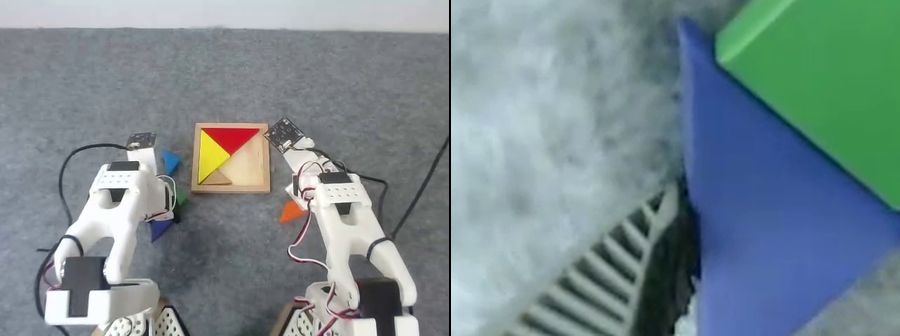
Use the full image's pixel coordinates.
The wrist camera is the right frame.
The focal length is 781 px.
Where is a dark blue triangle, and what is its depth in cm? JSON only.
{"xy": [768, 222], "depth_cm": 11.0}
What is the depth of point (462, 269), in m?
0.122
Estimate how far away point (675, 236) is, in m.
0.108
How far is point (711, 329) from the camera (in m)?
0.119
